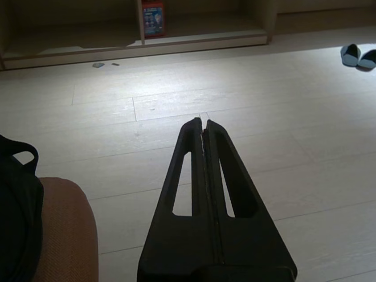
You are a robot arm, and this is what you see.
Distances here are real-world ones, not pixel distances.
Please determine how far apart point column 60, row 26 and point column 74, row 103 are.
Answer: 0.87 meters
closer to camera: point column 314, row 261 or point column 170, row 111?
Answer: point column 314, row 261
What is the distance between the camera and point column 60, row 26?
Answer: 1.91 meters
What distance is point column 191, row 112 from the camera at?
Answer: 1.29 meters
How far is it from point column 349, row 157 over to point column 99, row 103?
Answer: 1.08 meters
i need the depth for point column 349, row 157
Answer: 1.09 meters
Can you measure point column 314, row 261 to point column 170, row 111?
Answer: 0.81 meters
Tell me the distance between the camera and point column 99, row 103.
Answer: 1.35 meters
